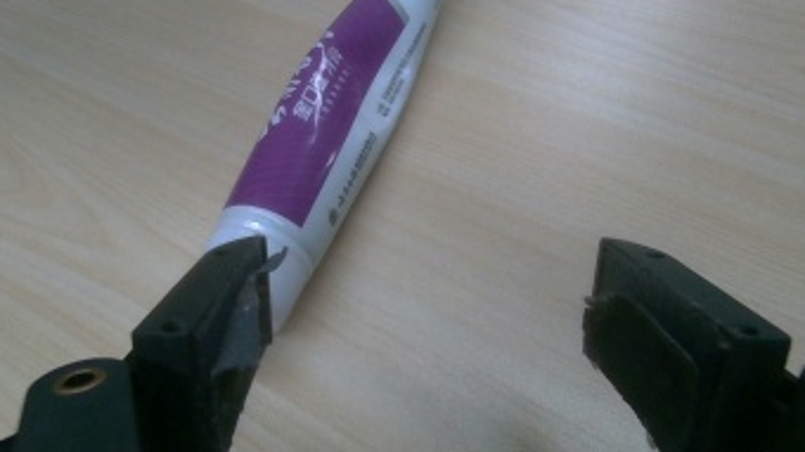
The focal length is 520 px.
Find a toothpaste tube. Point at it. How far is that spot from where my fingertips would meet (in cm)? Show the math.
Where the fingertips would meet: at (422, 273), depth ≈ 11.2 cm
Toothpaste tube: at (339, 107), depth ≈ 16.1 cm
Ahead = object depth - fingertip depth = 16.1 - 11.2 = 4.9 cm
Right of the fingertips ≈ -2.2 cm
Down from the fingertips ≈ -4.8 cm
Straight-line distance = √(ahead² + right² + down²) = √(4.9² + (-2.2)² + (-4.8)²) = 7.2 cm
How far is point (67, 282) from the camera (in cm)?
16.1
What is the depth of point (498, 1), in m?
0.23
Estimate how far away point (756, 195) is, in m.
0.16
